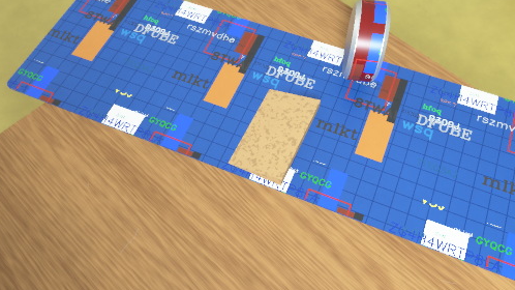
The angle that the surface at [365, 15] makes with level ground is 7 deg.
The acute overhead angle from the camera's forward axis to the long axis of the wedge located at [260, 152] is 25 deg.
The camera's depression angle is 60 deg.
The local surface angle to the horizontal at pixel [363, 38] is 41 deg.
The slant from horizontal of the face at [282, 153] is 13 deg.
